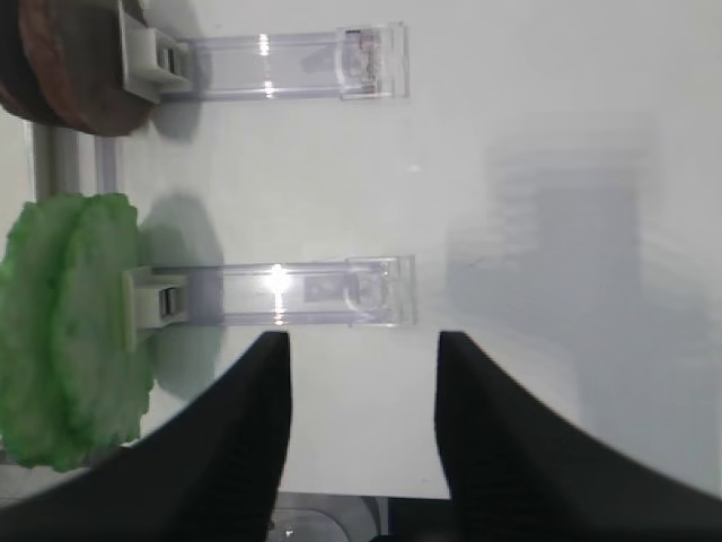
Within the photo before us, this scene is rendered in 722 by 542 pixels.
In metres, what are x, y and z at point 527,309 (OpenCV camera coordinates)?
(0.088, 0.031, 0.299)

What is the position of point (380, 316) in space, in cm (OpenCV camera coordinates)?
(0.9, 3.5, 30.6)

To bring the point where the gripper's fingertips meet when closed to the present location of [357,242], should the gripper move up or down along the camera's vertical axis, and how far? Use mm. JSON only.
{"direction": "up", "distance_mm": 31}

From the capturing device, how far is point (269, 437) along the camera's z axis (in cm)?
10.0

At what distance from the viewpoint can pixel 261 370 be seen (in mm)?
97

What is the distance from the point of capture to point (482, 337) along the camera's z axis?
0.990 feet

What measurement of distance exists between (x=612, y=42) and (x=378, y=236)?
0.157 metres

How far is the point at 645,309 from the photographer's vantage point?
0.293 metres

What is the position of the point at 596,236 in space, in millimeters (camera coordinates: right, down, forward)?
(123, -9, 293)

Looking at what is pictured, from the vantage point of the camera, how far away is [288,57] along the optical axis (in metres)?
0.302

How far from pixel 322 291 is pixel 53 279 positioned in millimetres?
134

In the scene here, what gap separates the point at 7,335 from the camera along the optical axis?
0.642ft

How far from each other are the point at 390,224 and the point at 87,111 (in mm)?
155

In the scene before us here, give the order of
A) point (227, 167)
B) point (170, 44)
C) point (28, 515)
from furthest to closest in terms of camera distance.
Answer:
1. point (227, 167)
2. point (170, 44)
3. point (28, 515)

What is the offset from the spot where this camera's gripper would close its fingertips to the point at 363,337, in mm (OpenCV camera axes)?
(0, 22, 185)

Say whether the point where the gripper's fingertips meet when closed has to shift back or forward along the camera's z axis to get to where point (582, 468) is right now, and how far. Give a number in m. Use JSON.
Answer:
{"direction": "back", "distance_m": 0.054}

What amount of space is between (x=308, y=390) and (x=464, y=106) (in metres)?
0.178

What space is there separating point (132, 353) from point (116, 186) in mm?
100

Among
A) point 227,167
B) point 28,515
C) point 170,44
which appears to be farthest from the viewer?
point 227,167

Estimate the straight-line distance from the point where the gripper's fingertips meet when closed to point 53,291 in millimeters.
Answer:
155

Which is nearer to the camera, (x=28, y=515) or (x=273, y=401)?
(x=28, y=515)

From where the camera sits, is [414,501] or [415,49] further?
[414,501]

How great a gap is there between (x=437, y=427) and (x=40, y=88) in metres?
0.226

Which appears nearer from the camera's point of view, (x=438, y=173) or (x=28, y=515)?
(x=28, y=515)

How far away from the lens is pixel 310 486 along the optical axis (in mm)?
316

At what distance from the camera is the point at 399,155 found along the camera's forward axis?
30.0 cm

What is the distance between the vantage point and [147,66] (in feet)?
0.871
